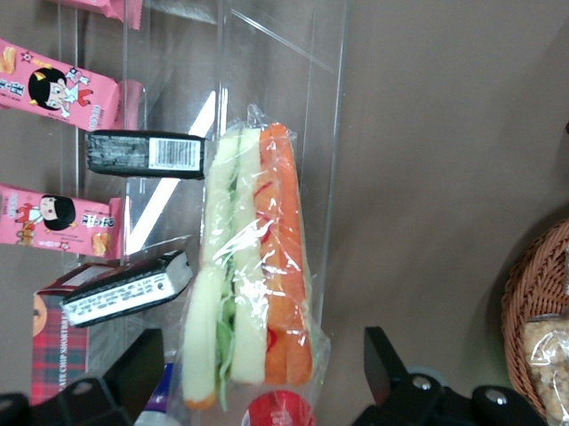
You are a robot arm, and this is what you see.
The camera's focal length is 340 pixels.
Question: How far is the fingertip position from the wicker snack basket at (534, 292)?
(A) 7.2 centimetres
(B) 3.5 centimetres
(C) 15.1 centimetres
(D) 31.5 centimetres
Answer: (D)

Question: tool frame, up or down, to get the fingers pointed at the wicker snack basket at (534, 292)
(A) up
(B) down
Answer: (B)

